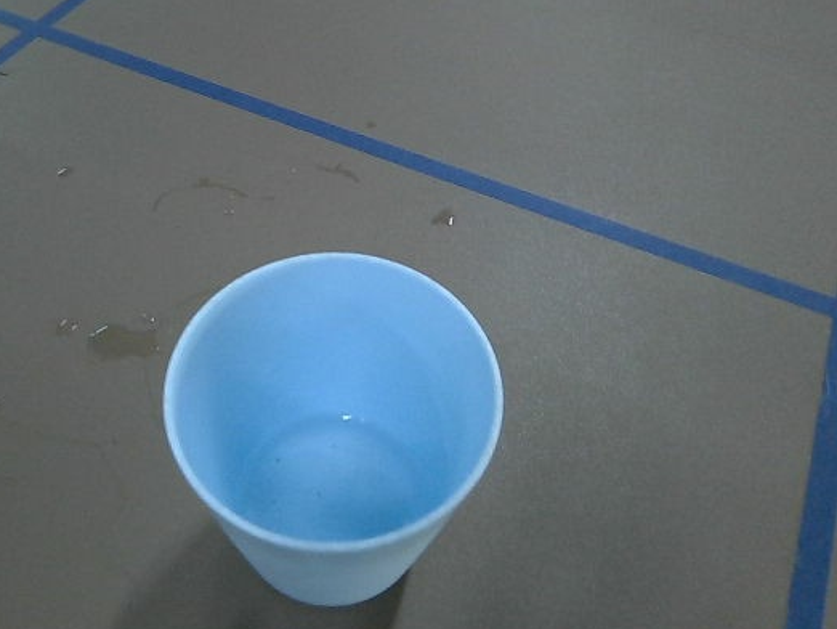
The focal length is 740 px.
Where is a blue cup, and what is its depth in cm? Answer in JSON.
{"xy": [334, 389], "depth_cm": 23.0}
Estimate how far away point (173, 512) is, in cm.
23.6
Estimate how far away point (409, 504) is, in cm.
22.7
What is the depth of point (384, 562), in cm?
17.6
